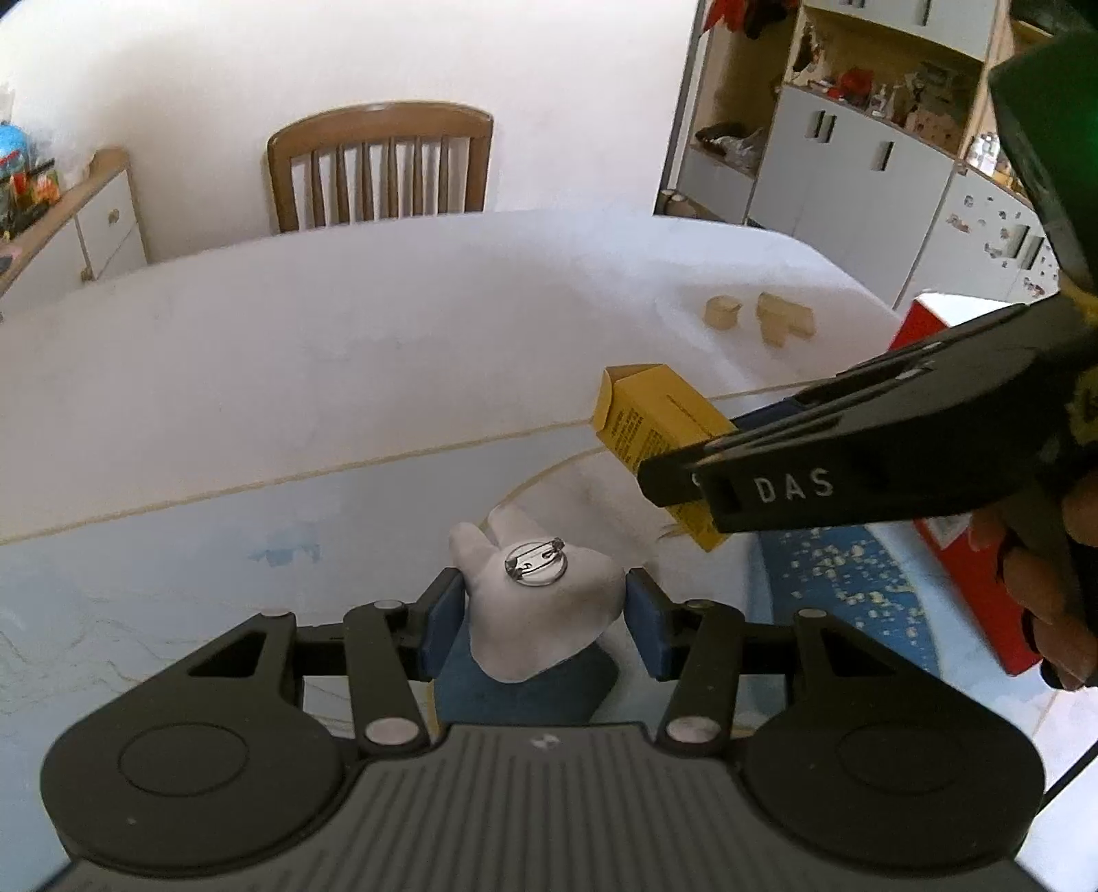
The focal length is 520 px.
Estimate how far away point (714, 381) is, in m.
0.324
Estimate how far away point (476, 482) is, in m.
0.244
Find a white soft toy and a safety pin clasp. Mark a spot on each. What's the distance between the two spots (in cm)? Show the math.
White soft toy: pixel (543, 618), depth ≈ 13.5 cm
Safety pin clasp: pixel (536, 565), depth ≈ 14.1 cm
Gap in the image plane ≈ 1.4 cm
Depth gap = 14.1 - 13.5 = 0.6 cm
Straight-line distance = √(gap in the image plane² + depth gap²) = √(1.4² + 0.6²) = 1.5 cm
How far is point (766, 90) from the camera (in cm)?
217.3
